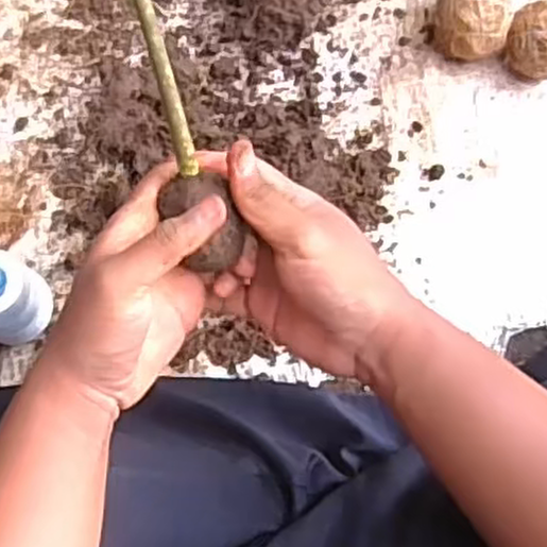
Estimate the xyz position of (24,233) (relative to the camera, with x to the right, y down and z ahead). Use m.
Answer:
(-0.193, -0.032, 0.600)

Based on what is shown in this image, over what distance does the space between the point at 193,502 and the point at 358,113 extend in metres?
0.339

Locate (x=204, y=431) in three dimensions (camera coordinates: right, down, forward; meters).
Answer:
(-0.045, 0.099, 0.522)

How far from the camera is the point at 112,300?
1.268ft

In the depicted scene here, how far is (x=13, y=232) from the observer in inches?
23.85

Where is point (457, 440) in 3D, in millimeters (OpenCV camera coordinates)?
(89, 80, 413)

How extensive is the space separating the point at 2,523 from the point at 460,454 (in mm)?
224

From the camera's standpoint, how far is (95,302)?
15.61 inches

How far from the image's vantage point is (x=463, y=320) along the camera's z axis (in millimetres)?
635

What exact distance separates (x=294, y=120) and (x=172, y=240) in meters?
0.274

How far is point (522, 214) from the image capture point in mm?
656

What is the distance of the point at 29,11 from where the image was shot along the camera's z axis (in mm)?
639

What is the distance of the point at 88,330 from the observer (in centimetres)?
40.0

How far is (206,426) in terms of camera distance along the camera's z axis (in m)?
0.526

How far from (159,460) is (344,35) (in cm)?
38.6

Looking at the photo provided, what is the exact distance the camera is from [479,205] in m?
0.653

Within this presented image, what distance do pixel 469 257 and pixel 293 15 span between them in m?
0.242
